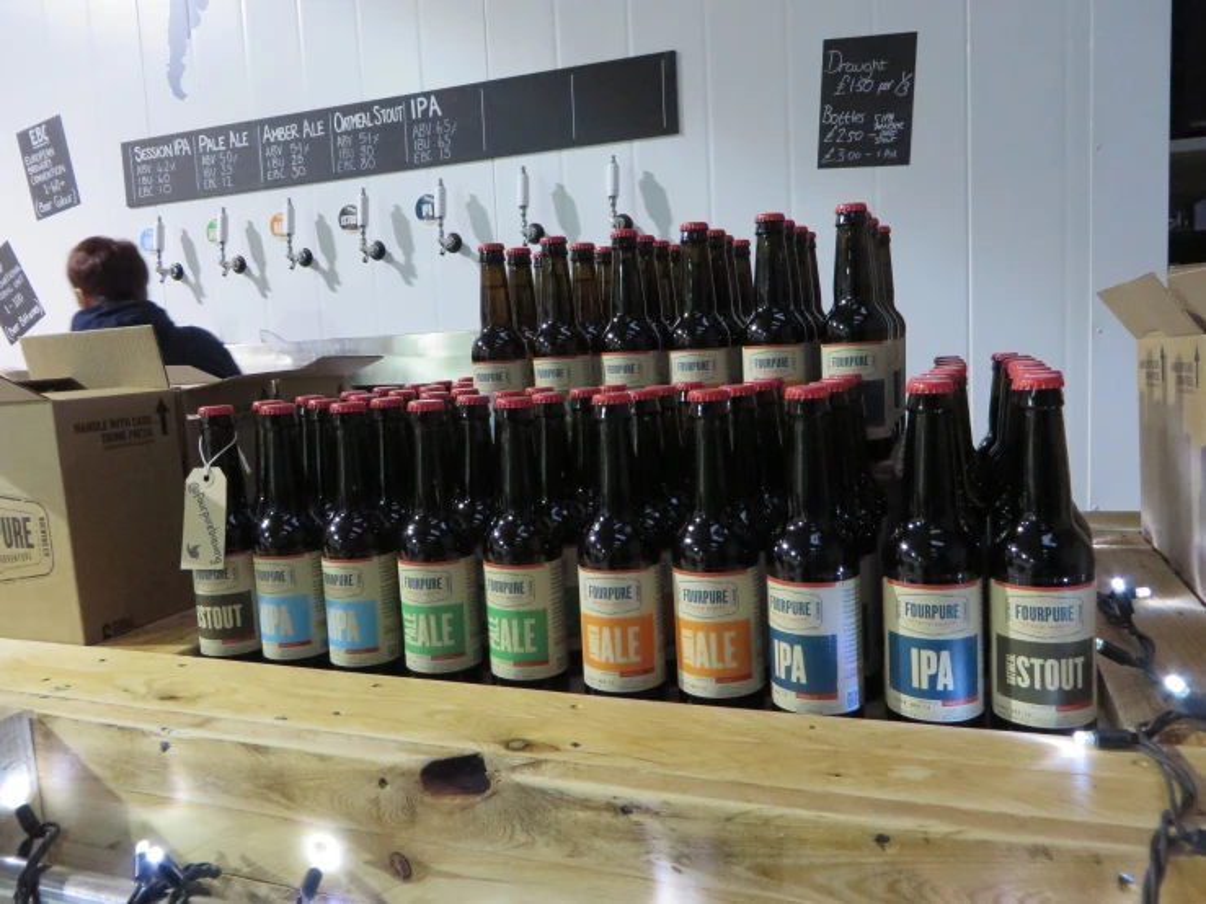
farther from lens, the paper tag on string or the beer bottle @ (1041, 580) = the paper tag on string
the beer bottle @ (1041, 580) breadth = 70 millimeters
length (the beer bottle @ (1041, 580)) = 246 millimeters
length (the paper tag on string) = 83 millimeters
